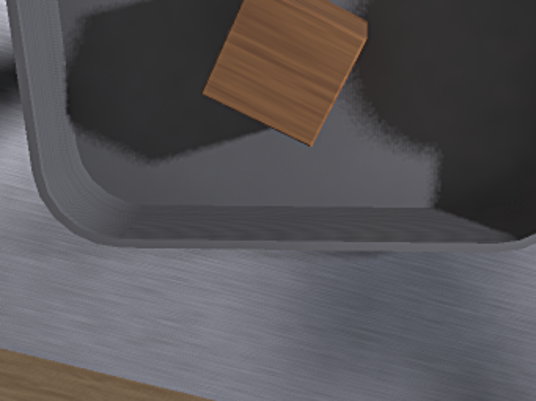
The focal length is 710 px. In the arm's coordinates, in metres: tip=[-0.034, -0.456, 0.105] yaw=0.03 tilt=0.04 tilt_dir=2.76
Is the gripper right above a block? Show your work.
Block: pixel (285, 57)
Going straight down, the gripper lands at: (327, 71)
Offset right in the image ≈ -0.017 m
Offset up in the image ≈ 0.006 m
Image right, in the arm's axes = (cos(yaw), sin(yaw)) = (cos(0.03), sin(0.03)) = (1.000, 0.030)
Image up, in the arm's axes = (-sin(yaw), cos(yaw)) = (-0.030, 1.000)
Move = offset right × image right + offset up × image up = -0.017 × (1.000, 0.030) + 0.006 × (-0.030, 1.000) = (-0.017, 0.005) m
New position = tip + move = (-0.034, -0.456) + (-0.017, 0.005) = (-0.051, -0.451) m
Distance to move = √((-0.017)² + 0.005²) = 0.018 m
Lined up (within 0.02 m)? 0.018 < 0.02, so yes
